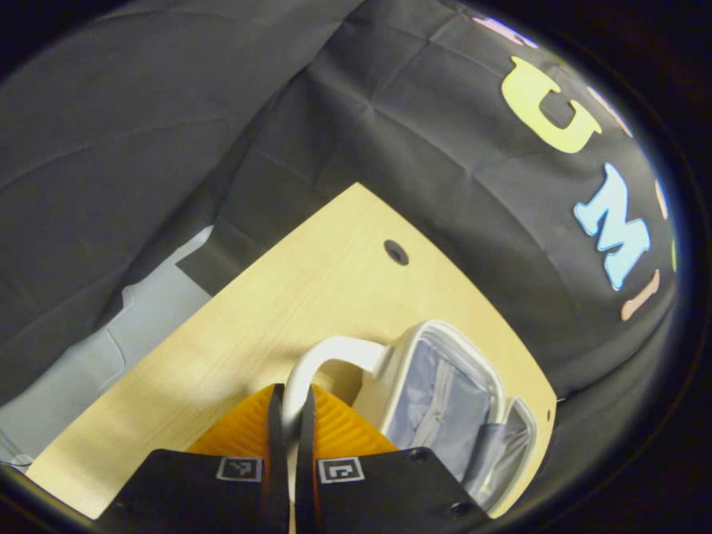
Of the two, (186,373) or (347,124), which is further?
(347,124)

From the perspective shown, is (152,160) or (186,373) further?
(152,160)

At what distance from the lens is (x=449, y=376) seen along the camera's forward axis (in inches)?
10.31

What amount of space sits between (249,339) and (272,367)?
3.6 centimetres

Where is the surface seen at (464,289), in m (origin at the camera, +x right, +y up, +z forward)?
(0.261, -0.056, 0.571)

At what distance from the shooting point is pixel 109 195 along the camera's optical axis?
0.36m

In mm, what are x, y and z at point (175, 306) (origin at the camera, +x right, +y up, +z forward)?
(-761, -190, 885)

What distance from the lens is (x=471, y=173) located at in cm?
65.9

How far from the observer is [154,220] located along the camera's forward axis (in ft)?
1.95

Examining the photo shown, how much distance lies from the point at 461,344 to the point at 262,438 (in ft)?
0.81

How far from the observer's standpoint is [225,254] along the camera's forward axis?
114.3 centimetres

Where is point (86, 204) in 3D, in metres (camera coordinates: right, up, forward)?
(-0.553, 0.171, 0.299)

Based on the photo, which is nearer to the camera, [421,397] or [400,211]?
[421,397]

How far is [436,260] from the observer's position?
22.27 inches

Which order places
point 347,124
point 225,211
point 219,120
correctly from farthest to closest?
point 225,211 → point 347,124 → point 219,120

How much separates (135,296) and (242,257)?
0.55 meters

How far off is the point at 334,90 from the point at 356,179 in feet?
1.20

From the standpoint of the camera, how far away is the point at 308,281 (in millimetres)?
294

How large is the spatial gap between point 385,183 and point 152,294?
1050 millimetres

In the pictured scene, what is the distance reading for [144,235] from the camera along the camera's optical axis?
1.943ft

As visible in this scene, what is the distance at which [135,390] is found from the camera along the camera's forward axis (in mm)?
113

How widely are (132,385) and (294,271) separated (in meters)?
0.22

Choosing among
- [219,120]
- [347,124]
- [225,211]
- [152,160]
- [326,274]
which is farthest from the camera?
[225,211]
